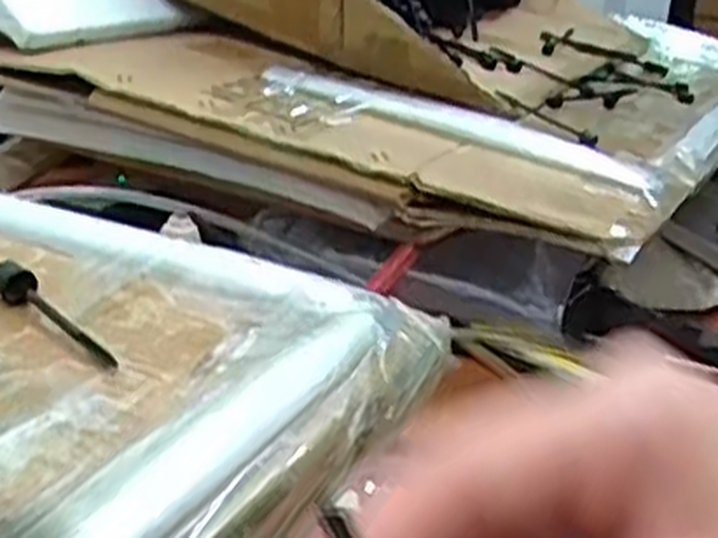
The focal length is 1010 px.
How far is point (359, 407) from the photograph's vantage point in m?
0.358

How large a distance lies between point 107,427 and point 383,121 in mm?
486

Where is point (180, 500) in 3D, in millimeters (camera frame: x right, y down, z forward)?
(-50, 65, 286)

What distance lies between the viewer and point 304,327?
1.292 feet

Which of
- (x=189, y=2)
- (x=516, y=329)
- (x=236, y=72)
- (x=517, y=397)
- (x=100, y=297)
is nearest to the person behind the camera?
(x=517, y=397)

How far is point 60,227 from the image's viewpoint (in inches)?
19.21

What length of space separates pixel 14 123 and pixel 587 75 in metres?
0.551

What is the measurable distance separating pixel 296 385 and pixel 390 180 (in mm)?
352

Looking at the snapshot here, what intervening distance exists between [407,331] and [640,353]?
0.789ft

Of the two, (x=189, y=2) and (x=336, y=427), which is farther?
(x=189, y=2)

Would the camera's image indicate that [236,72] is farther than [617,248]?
Yes

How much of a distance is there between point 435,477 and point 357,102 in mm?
649

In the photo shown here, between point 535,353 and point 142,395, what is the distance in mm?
418

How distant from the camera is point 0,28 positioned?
33.81 inches

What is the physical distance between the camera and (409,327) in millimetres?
425

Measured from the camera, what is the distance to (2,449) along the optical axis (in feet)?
1.042

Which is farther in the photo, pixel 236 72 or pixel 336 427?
pixel 236 72

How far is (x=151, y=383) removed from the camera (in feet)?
1.196

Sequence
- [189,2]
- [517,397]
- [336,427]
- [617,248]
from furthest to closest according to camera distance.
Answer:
1. [189,2]
2. [617,248]
3. [336,427]
4. [517,397]

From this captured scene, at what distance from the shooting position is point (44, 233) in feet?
1.594

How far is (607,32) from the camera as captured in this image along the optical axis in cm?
131.5

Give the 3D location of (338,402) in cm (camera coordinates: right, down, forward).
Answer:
(-0.7, 4.7, 35.3)

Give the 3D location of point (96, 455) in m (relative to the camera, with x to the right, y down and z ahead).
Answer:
(-0.083, 0.059, 0.319)
